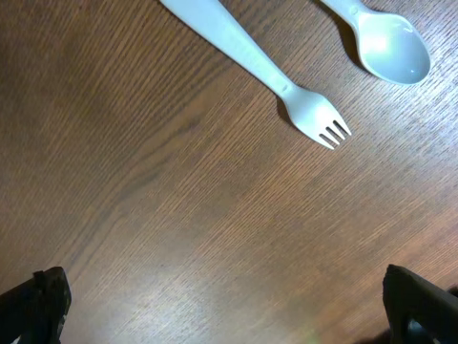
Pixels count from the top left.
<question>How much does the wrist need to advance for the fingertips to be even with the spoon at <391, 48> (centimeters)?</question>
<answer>12.9 cm</answer>
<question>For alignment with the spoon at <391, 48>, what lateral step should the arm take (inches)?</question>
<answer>4.1 in to the right</answer>
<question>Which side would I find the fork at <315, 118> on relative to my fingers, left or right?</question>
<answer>right</answer>
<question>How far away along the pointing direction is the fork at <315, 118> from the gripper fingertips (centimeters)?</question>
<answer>12.8 cm</answer>
